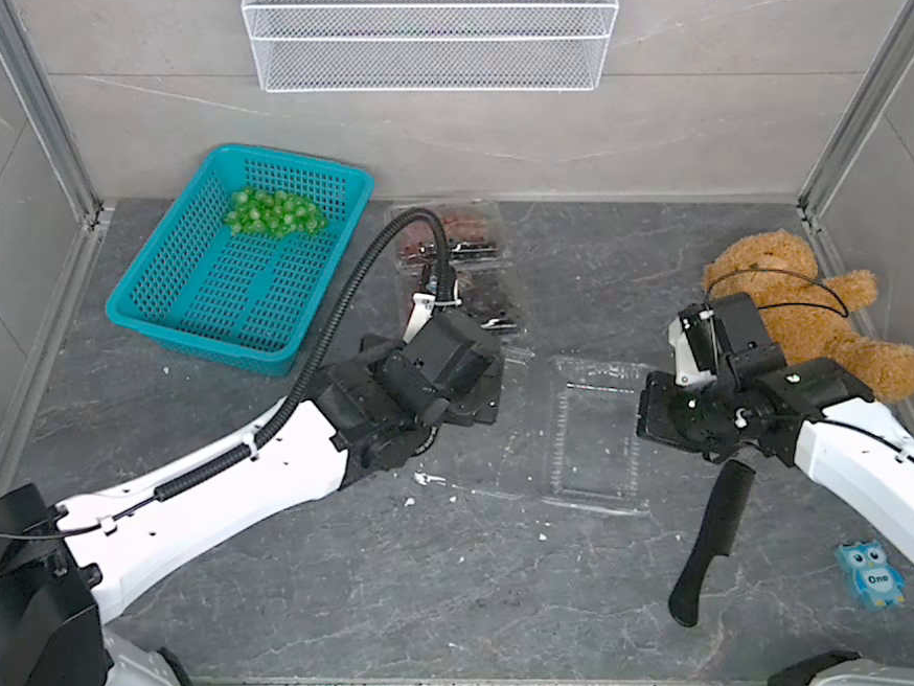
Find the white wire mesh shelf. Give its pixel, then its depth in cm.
(304, 32), 95.5 cm
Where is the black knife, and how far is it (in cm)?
(683, 603), 83.8 cm
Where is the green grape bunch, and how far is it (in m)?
(269, 211), 1.155 m
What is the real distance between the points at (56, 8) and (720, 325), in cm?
90.6
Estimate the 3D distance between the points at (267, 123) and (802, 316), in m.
0.795
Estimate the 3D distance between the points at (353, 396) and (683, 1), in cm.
73.9
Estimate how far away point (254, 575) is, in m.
0.863
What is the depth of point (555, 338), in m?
1.071
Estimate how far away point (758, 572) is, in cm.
86.6
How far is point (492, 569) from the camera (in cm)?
86.4
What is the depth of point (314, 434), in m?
0.525
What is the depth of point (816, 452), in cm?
55.9
